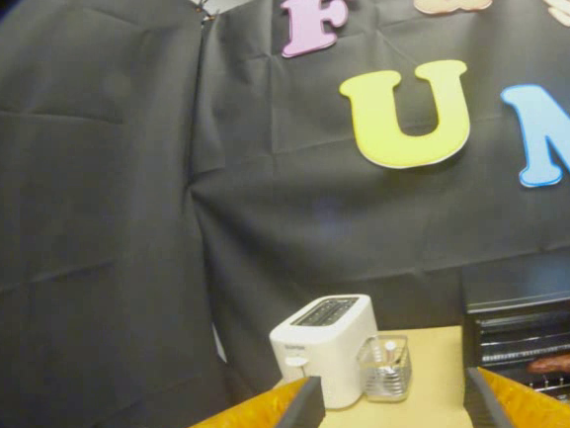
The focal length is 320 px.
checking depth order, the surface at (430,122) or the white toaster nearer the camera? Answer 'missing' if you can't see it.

I'd say the white toaster.

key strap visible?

No

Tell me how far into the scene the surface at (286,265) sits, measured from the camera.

Depth: 881 mm.

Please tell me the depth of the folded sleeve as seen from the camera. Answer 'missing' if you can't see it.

missing

